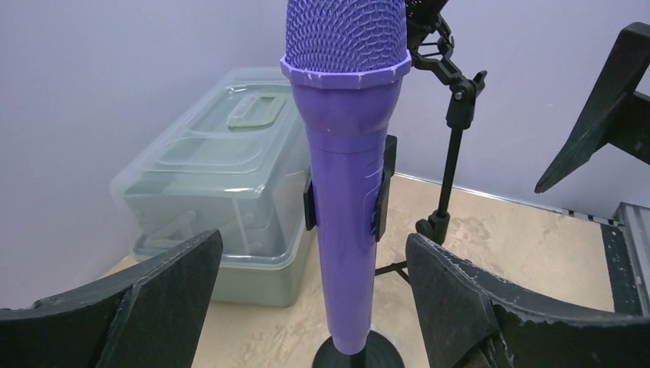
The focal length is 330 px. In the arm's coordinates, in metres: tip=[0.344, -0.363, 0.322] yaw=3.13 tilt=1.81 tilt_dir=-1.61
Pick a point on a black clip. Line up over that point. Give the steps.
Black clip: at (386, 184)
Spot straight below the gripper: below the picture
Error right in the picture: about 0.036 m
Error up in the picture: about 0.024 m
Picture right, in the arm's axes = (cos(yaw), sin(yaw)) = (cos(3.13), sin(3.13)) = (-1.000, 0.012)
Picture up, in the arm's axes = (-sin(yaw), cos(yaw)) = (-0.012, -1.000)
Move = error right * picture right + error up * picture up = 0.036 * (-1.000, 0.012) + 0.024 * (-0.012, -1.000) = (-0.036, -0.024) m
Goal = tip + move = (0.344, -0.363) + (-0.036, -0.024) = (0.308, -0.387) m
Distance to move = sqrt((-0.036)^2 + (-0.024)^2) = 0.043 m
Lined up to begin with (within 0.02 m)? 0.043 >= 0.02, so no
